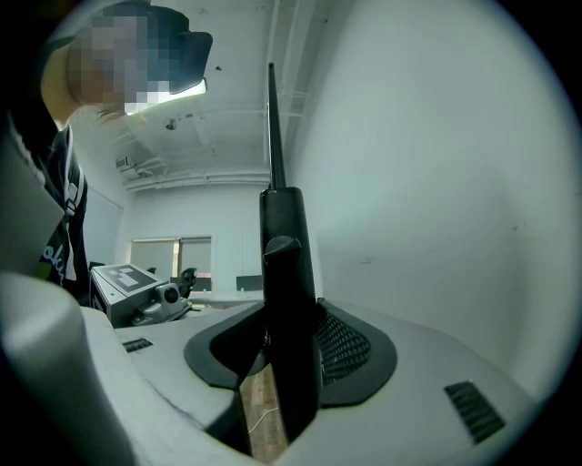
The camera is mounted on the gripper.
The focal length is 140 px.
- How far from the camera would you say the surface at (x=251, y=213) is?
- approx. 2.38 m
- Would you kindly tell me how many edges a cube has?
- 12 edges
- Could you estimate how far the black knobbed vertical post located at (x=286, y=264) is from the camera?
- approx. 0.09 m
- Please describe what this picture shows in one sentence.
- A wide-angle view of a white-walled room shows a tall black upright object in front of a pale surface, with a person wearing a dark cap at the left.
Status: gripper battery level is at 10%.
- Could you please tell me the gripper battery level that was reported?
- The gripper battery level is 10%.
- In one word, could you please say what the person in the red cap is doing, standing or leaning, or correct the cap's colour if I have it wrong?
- Black
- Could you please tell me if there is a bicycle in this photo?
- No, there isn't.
- What's the difference between how far the surface at (x=185, y=221) is and how far the surface at (x=335, y=132) is from the camera?
- approx. 1.19 m
